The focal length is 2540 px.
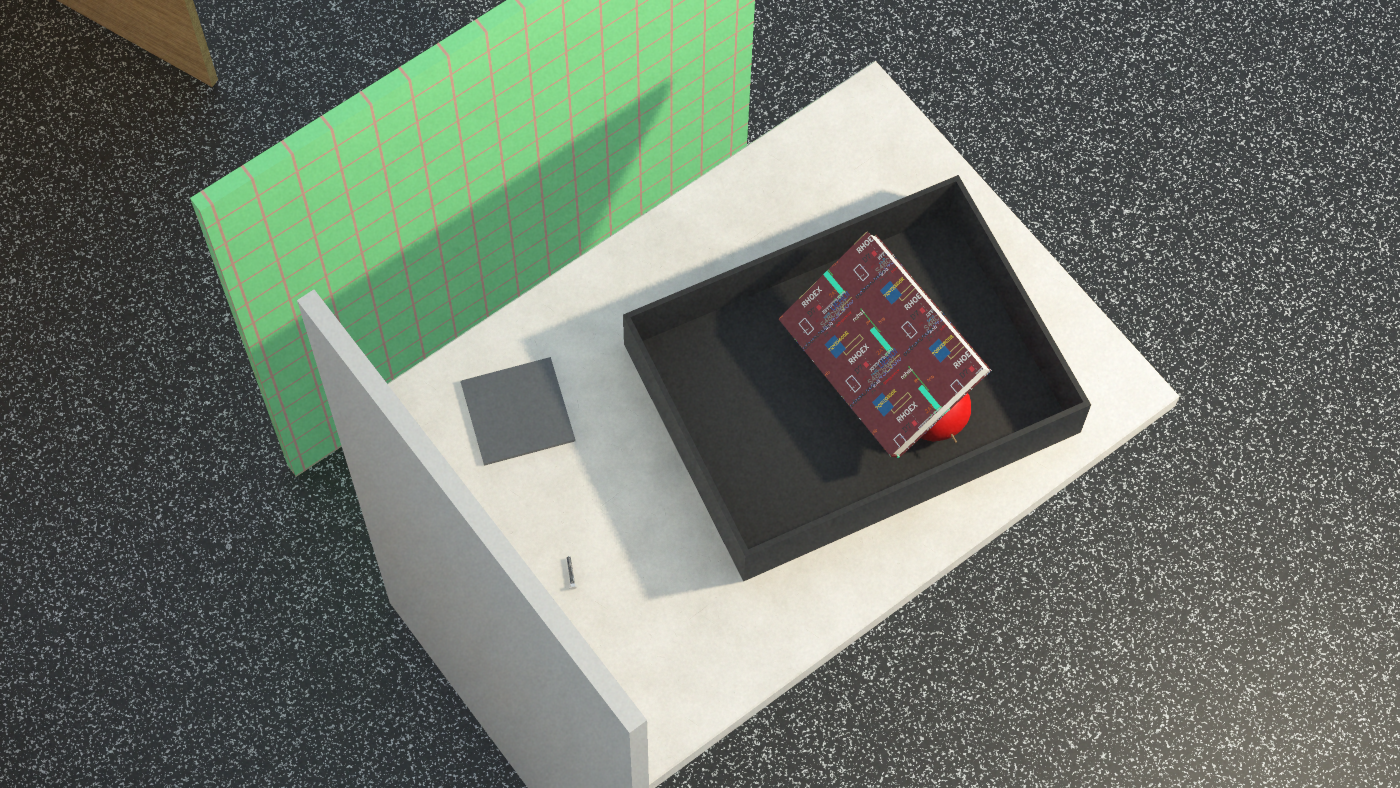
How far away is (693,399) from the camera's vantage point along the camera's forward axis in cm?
272.8

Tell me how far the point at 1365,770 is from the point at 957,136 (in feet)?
3.389

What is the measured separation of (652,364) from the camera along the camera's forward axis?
266.5cm

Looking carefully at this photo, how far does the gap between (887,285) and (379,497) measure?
61.0 centimetres

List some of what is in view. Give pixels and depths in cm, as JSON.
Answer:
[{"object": "tile", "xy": [517, 411], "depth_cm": 271.7}]

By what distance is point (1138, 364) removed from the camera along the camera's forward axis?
2753 mm

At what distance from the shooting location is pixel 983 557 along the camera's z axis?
333.1cm

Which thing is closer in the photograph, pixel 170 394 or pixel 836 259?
pixel 836 259

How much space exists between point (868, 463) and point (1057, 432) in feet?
0.662

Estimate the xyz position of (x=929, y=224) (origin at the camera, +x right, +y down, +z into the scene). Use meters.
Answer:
(0.254, -0.188, 2.816)

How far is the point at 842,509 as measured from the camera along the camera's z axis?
102.42 inches

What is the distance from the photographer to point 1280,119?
3602mm

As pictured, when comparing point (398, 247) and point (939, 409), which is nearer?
point (939, 409)

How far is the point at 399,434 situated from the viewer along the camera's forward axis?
7.950 ft

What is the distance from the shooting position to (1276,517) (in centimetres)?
335.8

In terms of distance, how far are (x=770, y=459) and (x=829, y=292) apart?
188mm

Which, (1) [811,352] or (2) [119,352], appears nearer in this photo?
(1) [811,352]

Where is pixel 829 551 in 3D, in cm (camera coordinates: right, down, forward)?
(13.6, 16.5, 266.3)
